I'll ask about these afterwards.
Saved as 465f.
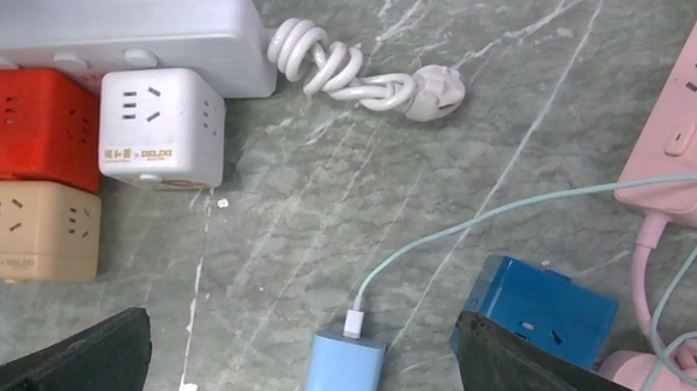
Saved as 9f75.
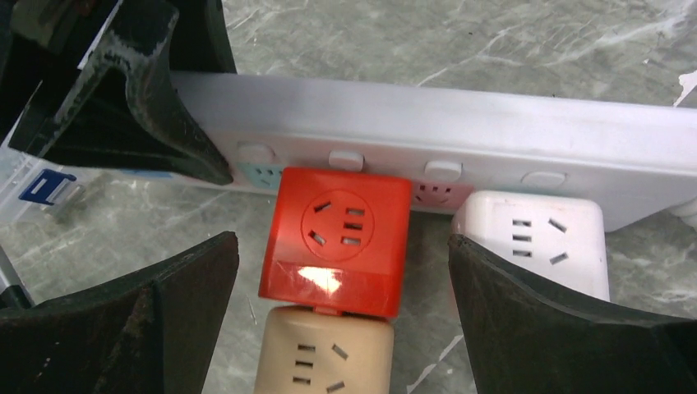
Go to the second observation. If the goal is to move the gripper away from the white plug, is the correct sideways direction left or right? left
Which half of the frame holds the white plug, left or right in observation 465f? left
